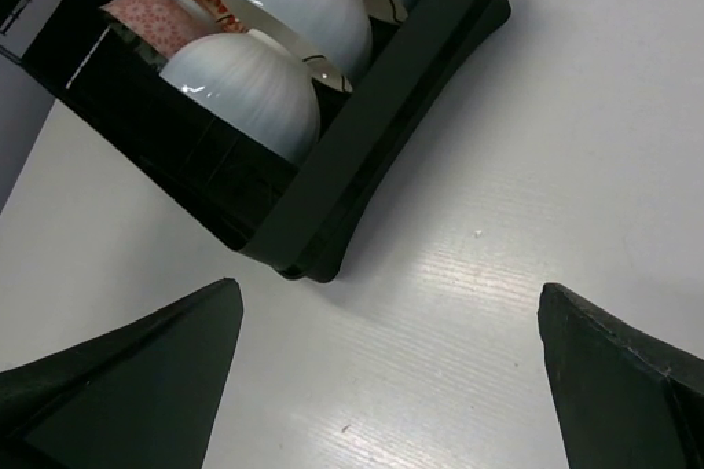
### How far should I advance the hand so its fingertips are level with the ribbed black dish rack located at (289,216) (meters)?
~0.160 m

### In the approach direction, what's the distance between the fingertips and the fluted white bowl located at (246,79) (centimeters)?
~21.4 cm

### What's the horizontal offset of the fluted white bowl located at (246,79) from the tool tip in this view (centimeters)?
left: 9.9 cm

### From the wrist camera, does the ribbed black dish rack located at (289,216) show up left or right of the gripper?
left

